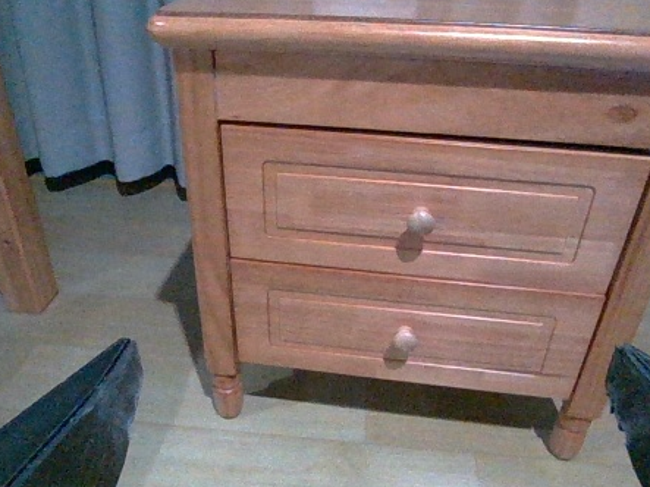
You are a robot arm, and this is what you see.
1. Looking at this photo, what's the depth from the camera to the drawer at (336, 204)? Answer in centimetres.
It's about 50.4 centimetres away.
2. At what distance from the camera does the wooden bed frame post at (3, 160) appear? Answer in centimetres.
It's about 75.5 centimetres away.
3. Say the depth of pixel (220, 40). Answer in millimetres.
The depth is 431 millimetres.
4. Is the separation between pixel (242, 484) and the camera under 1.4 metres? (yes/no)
yes
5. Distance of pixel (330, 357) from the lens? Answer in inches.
It's roughly 23.4 inches from the lens.
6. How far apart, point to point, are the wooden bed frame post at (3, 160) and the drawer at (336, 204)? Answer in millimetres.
I'd say 503 millimetres.
